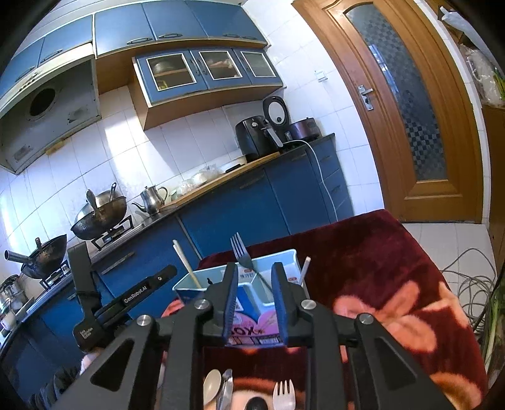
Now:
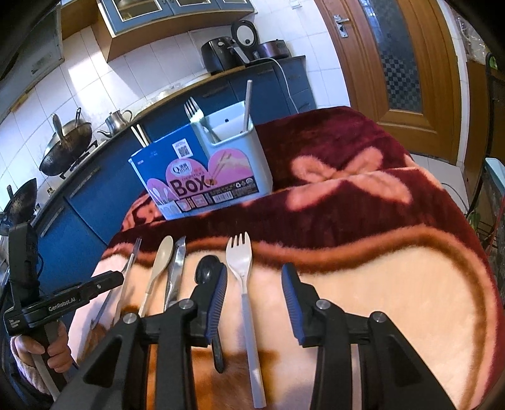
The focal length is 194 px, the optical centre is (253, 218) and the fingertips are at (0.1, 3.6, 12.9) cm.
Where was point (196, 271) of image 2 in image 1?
[245, 409]
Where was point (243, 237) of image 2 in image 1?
[288, 385]
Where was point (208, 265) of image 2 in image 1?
[257, 407]
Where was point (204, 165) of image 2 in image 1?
[254, 319]
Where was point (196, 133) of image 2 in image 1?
[248, 296]
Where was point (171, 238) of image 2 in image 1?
[219, 372]
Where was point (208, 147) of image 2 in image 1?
[259, 306]
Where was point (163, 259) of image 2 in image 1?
[211, 390]
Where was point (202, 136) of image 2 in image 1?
[254, 297]
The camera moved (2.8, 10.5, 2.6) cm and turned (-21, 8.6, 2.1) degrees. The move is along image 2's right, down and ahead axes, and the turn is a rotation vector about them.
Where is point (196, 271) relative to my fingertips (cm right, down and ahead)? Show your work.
Same point in image 1: (245, 409)
Lens distortion: too large to triangulate
Estimated depth ≈ 18.1 cm
Right of the camera ≈ -5.6 cm
Down from the camera ≈ 5.2 cm
Offset = (right, down, depth) − fingertips = (-5.6, 5.2, 18.1) − (0.1, 3.6, 12.9) = (-5.7, 1.6, 5.2) cm
If I closed now, would that point be between the fingertips? no
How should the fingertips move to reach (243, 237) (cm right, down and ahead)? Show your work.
Same point in image 1: (288, 385)
Lens distortion: too large to triangulate
Estimated depth ≈ 20.2 cm
Right of the camera = (x − centre x) × depth ÷ focal length = (243 − 253) × 20.2 ÷ 194 = -1.0 cm
Down from the camera = (y − centre y) × depth ÷ focal length = (237 − 218) × 20.2 ÷ 194 = 2.0 cm
Offset = (right, down, depth) − fingertips = (-1.0, 2.0, 20.2) − (0.1, 3.6, 12.9) = (-1.1, -1.6, 7.3) cm
If I closed now, would that point be between the fingertips? no
